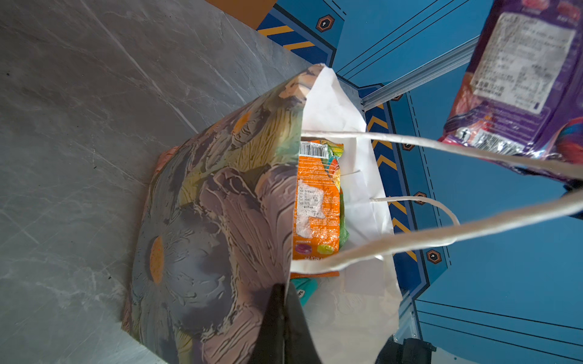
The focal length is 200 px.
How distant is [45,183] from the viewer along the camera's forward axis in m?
0.224

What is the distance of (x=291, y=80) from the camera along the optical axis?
0.367 feet

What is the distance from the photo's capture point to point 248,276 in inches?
3.84

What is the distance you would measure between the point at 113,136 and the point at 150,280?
199 mm

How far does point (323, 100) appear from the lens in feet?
0.565

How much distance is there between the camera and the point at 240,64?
0.442 metres

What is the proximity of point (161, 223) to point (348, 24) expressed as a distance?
1.955 ft

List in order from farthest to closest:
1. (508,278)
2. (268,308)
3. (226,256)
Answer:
1. (508,278)
2. (226,256)
3. (268,308)

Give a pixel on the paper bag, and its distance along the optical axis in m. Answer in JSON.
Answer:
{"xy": [214, 220], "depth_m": 0.116}

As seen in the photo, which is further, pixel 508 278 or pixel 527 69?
pixel 508 278

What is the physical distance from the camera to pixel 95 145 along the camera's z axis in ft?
0.845

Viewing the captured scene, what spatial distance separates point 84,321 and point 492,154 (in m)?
0.413

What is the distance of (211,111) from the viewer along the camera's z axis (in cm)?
37.4

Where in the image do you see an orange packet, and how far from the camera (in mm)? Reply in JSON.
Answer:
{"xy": [316, 205], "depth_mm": 223}

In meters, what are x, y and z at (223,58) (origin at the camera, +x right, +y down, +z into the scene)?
(-0.123, -0.230, 0.416)

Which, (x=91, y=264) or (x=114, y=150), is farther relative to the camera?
(x=114, y=150)

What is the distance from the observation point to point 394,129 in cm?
83.1

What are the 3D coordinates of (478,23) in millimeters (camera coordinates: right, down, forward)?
(545, -407, 572)

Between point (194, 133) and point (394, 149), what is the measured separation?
77.3 centimetres

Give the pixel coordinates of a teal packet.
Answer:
(304, 290)
